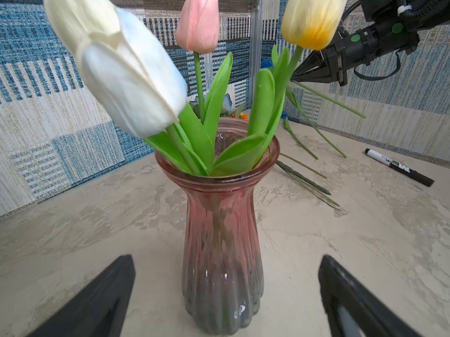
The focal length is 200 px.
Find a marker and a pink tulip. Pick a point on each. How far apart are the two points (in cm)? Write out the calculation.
Marker: at (400, 167), depth ~ 47.2 cm
Pink tulip: at (198, 25), depth ~ 15.4 cm
Offset in the image plane ~ 44.9 cm
Depth offset = 47.2 - 15.4 = 31.8 cm
Straight-line distance = sqrt(offset in the image plane**2 + depth offset**2) = sqrt(44.9**2 + 31.8**2) = 55.0 cm
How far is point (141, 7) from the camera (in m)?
0.475
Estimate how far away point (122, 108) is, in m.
0.079
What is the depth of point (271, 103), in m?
0.126
